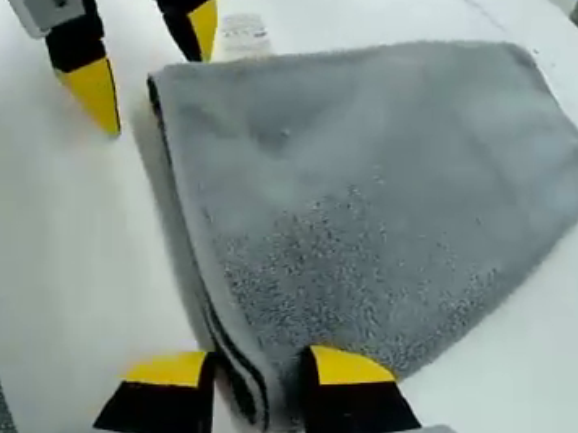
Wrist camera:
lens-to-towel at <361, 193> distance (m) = 0.158
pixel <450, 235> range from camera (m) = 0.158
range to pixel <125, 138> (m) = 0.161
